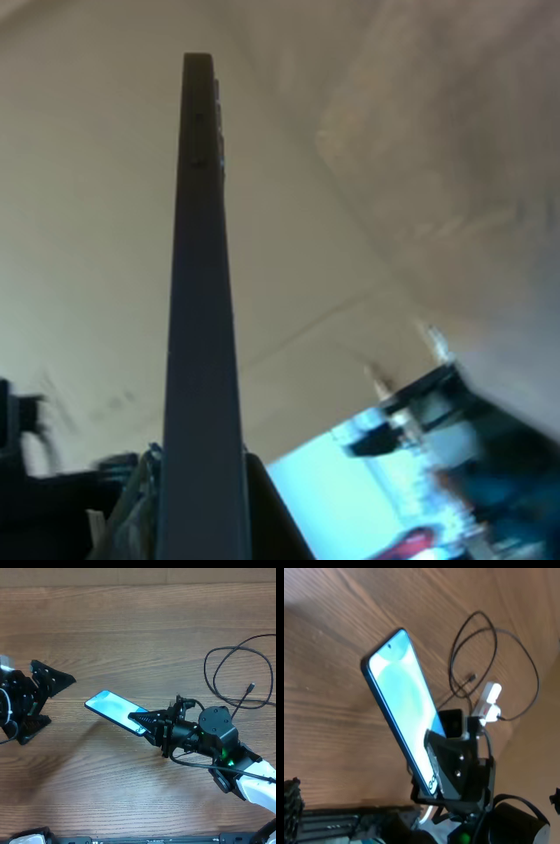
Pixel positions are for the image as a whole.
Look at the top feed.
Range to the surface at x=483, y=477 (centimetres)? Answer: 349.7 cm.
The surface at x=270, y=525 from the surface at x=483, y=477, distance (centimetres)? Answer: 380.1 cm.
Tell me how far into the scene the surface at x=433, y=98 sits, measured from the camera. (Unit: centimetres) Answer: 40.4 cm.
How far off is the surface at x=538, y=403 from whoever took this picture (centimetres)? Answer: 61.3 cm.
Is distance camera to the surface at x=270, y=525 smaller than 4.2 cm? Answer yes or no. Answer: No.
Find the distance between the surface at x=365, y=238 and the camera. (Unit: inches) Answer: 34.1 in.
